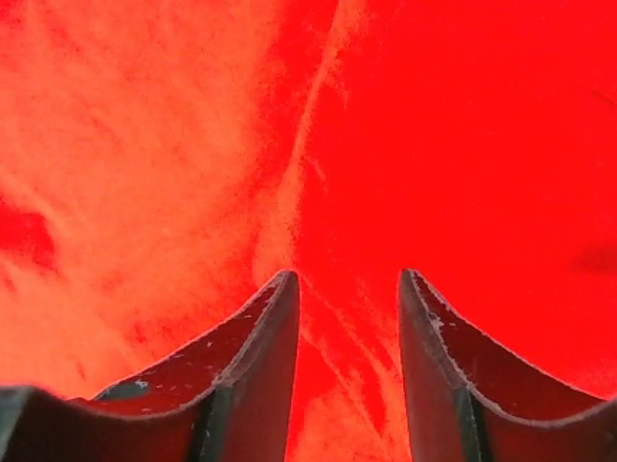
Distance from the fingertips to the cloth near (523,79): 0.073 m.
